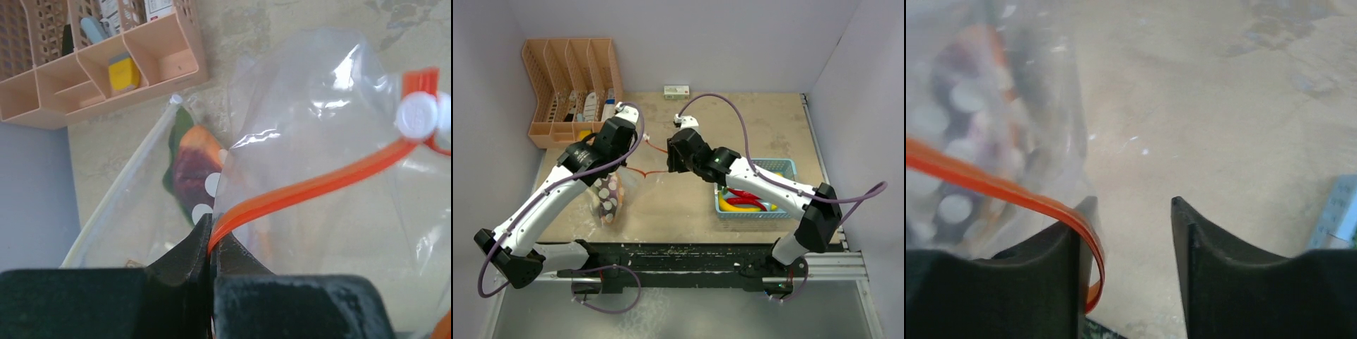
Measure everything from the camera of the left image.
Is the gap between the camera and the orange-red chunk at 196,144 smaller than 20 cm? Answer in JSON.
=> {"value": false}
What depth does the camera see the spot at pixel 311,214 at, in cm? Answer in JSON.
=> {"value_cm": 38}
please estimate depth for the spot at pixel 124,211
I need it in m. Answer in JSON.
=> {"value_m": 0.27}
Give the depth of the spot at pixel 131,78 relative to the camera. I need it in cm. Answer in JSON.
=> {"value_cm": 41}
